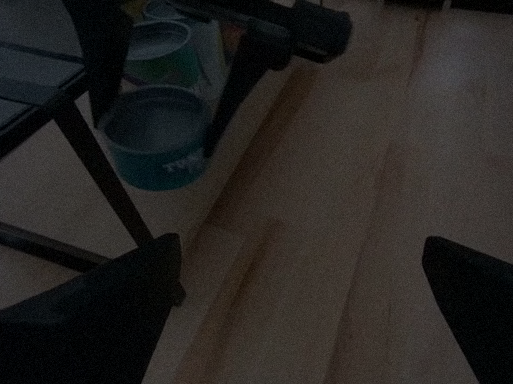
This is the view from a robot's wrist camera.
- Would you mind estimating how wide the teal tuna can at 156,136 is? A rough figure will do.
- 0.05 metres
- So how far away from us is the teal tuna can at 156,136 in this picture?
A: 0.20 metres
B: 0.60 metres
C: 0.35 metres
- A
